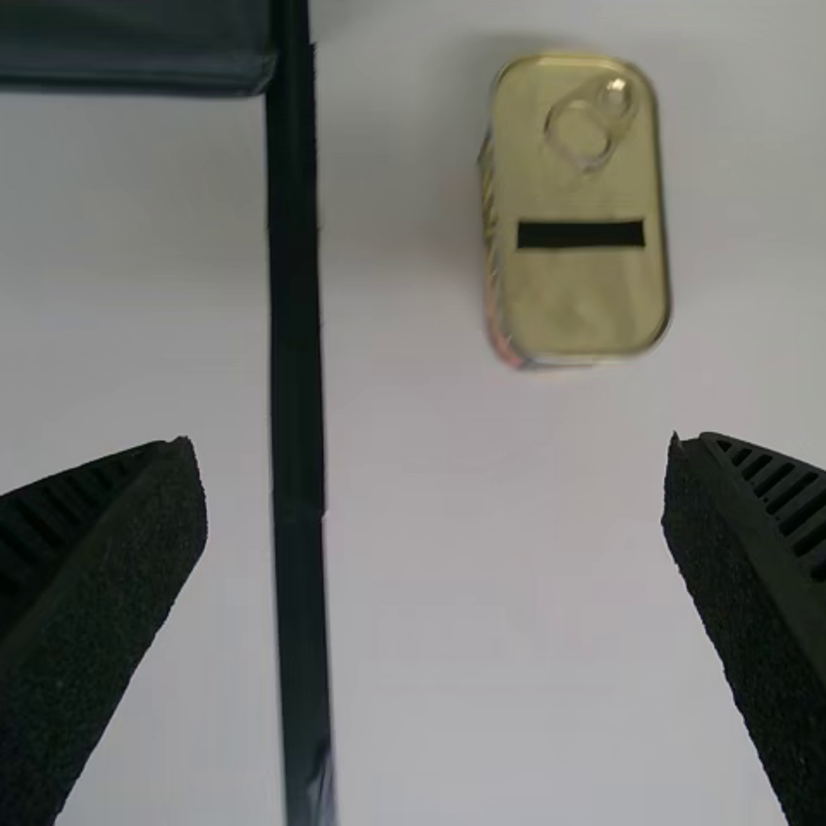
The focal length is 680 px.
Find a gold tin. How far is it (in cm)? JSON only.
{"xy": [577, 283], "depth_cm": 21.9}
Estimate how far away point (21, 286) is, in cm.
23.9
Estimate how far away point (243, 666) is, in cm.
24.1
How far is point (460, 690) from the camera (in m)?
0.249
